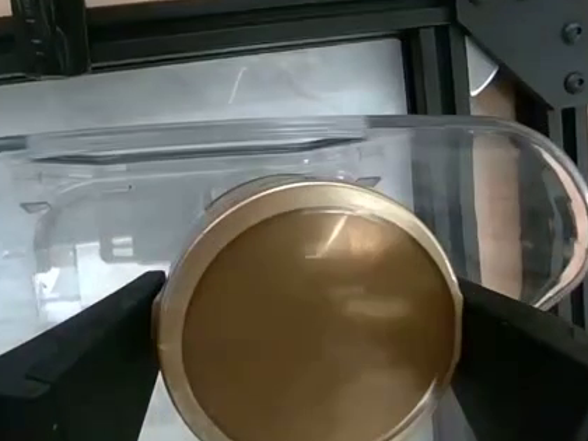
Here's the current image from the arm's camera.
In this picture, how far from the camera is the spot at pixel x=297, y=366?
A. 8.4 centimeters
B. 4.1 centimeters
A. 8.4 centimeters
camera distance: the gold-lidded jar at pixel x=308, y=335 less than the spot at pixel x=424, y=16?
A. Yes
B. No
A. Yes
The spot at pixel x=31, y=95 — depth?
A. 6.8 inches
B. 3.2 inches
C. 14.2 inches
A. 6.8 inches
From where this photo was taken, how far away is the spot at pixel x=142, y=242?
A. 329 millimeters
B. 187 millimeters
B. 187 millimeters
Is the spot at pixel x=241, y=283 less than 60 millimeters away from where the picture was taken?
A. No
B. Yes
A. No
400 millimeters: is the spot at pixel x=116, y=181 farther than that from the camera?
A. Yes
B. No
B. No
